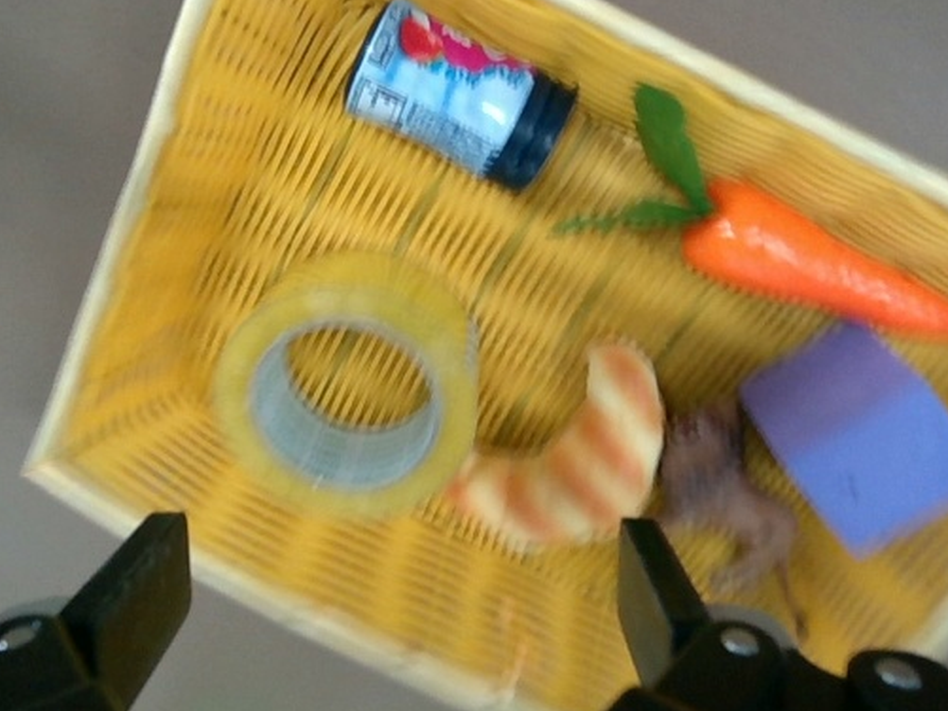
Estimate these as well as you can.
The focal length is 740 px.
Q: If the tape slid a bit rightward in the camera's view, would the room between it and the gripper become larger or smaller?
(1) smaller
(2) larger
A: 1
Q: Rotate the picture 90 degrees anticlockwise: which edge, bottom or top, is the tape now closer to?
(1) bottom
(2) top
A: 1
